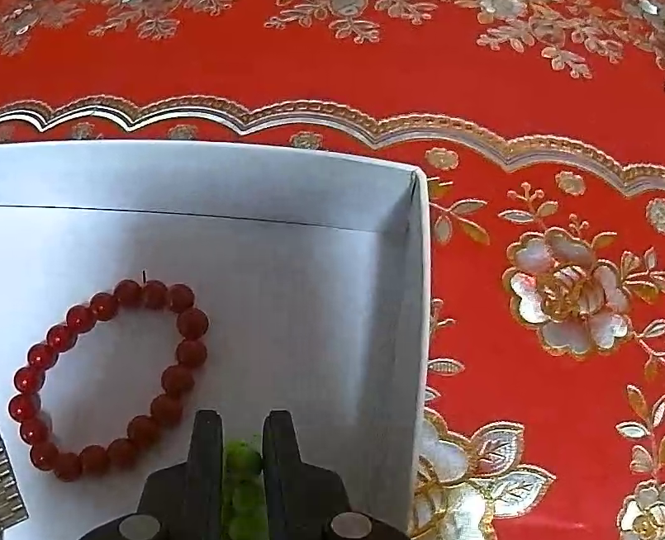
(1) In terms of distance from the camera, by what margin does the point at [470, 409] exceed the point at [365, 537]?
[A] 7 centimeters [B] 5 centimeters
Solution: A
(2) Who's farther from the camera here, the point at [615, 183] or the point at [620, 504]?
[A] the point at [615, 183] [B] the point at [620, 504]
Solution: A
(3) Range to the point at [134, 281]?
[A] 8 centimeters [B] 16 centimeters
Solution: B
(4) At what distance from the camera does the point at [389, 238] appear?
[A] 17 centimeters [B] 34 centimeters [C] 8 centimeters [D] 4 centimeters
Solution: A
